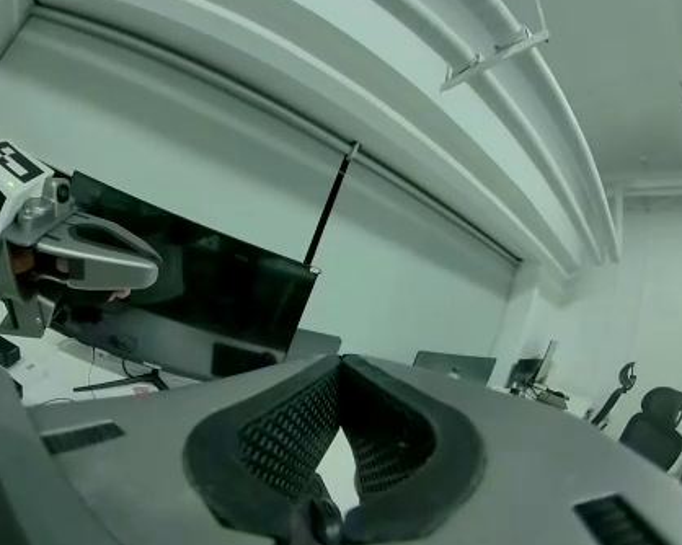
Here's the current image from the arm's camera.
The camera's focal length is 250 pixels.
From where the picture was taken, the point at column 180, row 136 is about 776 millimeters away.
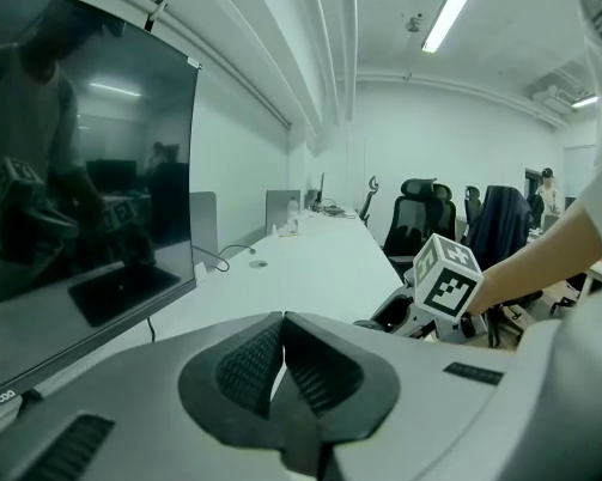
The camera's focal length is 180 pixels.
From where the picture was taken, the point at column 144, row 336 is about 248 millimeters away.
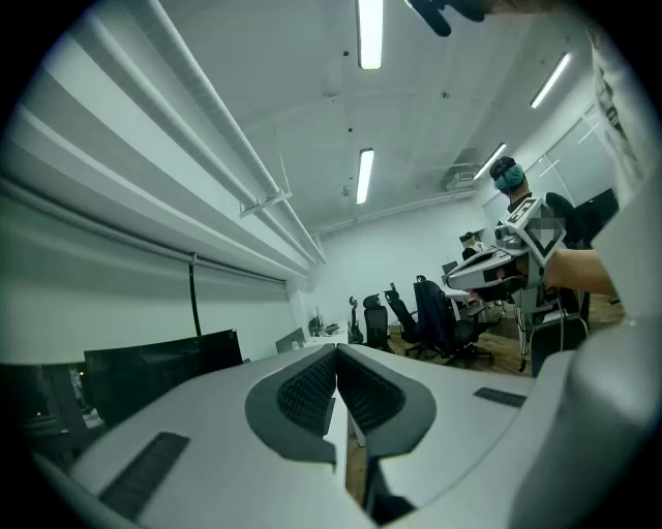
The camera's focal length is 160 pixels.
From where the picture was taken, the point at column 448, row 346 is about 1325 millimeters away.
